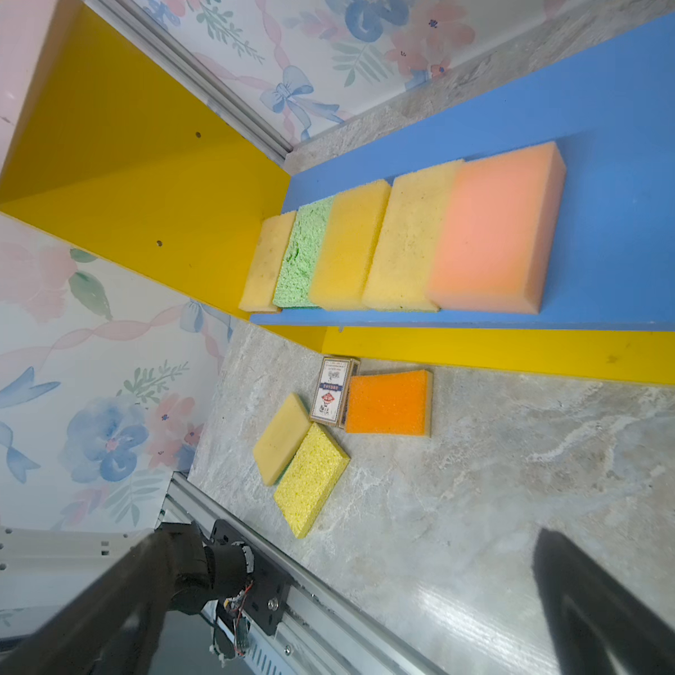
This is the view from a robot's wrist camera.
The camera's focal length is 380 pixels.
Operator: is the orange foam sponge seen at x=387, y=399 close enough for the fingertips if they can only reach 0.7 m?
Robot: yes
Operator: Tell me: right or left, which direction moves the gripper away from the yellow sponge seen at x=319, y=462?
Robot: right
